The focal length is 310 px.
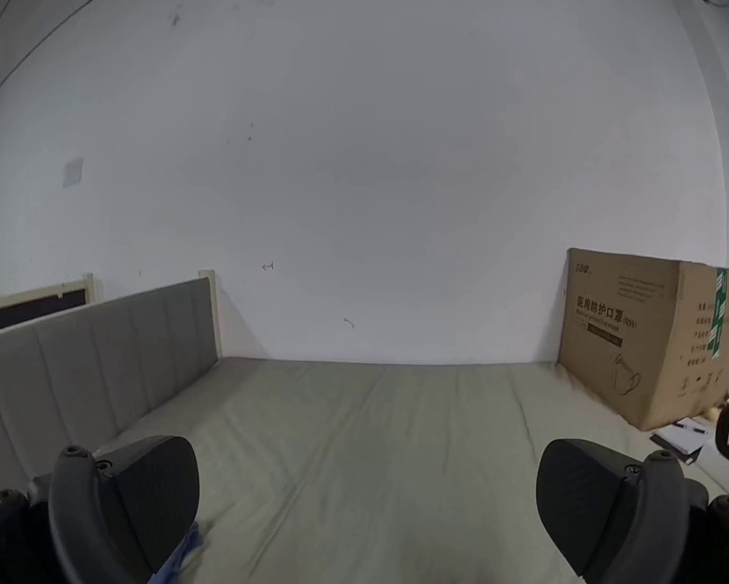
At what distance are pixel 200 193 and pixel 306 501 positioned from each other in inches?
48.41

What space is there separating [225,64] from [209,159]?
484mm

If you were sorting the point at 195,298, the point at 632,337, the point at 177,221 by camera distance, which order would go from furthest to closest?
the point at 177,221
the point at 195,298
the point at 632,337

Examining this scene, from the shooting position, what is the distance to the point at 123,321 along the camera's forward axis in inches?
26.91

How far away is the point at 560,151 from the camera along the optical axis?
103.5cm

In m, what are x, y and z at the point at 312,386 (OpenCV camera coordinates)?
(-0.179, 0.323, 1.007)

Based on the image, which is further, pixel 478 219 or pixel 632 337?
pixel 478 219

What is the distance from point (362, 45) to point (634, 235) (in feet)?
4.945

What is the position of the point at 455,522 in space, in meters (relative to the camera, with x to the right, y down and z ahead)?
(0.163, 0.417, 0.434)

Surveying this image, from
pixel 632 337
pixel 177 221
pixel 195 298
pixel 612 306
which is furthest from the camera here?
pixel 177 221

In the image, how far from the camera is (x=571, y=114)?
997 millimetres

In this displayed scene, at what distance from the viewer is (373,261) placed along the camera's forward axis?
1171mm

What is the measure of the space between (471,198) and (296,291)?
78.4cm

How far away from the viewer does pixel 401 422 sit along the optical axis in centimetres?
78.7

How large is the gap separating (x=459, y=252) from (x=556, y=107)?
32.22 inches

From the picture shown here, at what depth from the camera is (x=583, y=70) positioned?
0.940 meters

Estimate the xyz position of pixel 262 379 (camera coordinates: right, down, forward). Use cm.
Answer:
(-37.4, 32.1, 104.9)

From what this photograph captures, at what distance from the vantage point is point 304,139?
1.108 meters

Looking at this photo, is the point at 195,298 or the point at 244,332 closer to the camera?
the point at 195,298

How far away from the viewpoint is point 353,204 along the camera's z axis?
1.140m

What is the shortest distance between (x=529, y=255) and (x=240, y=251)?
119.1 centimetres

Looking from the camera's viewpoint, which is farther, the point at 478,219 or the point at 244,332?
the point at 244,332

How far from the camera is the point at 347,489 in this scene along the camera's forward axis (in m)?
0.536
